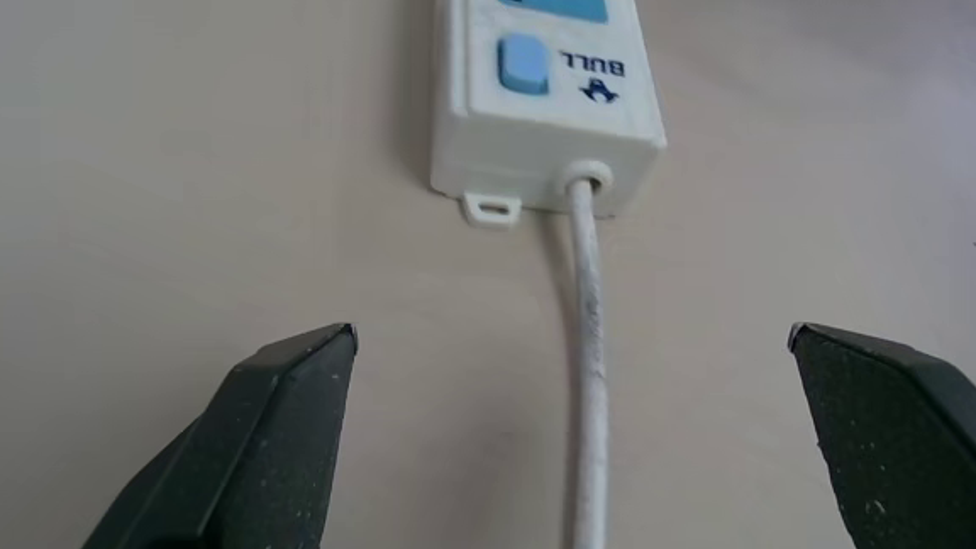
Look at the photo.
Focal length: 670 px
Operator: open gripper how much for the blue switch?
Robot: 1.3 cm
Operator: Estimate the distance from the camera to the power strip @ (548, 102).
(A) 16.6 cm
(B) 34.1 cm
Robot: (A)
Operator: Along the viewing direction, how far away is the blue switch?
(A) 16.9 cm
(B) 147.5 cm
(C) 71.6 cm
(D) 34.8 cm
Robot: (A)
